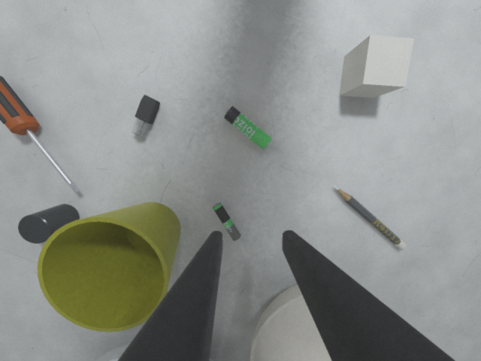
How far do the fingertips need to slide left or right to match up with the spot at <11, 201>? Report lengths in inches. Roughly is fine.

10in left.

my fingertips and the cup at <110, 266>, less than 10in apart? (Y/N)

Y.

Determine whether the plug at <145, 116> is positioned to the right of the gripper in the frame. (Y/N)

N.

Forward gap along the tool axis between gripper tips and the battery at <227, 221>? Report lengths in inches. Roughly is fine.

Approximately 4in.

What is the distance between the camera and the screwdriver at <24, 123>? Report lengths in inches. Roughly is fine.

Approximately 7in.

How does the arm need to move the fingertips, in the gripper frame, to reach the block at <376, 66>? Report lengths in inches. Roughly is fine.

4in right, 5in up and 2in forward.

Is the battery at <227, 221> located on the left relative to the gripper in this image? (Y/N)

Y.

